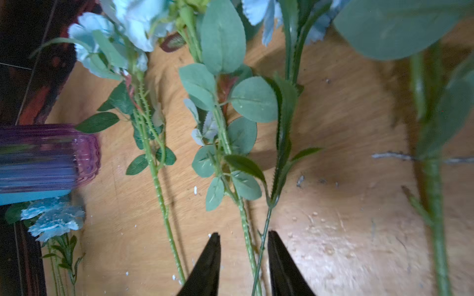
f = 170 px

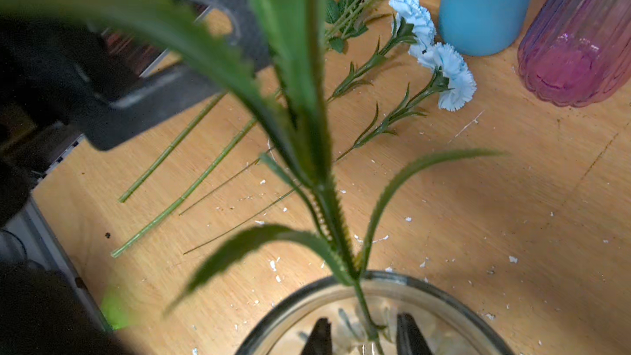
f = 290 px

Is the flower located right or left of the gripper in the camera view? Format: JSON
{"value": "right"}
